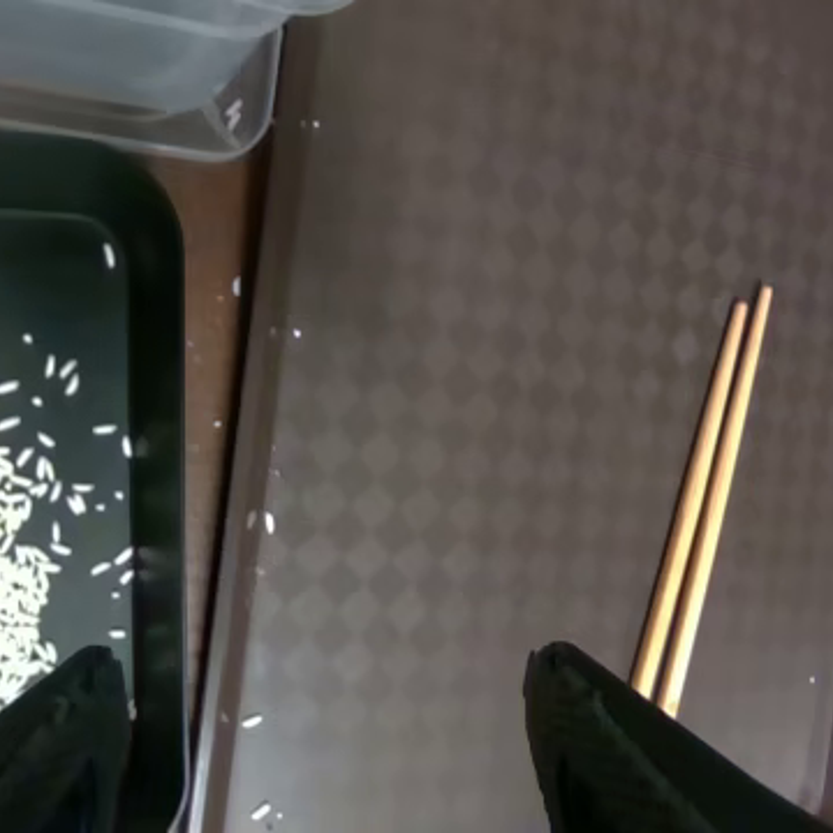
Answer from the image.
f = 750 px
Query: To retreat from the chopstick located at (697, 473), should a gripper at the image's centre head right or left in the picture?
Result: left
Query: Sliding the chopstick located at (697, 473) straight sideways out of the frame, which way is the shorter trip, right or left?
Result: right
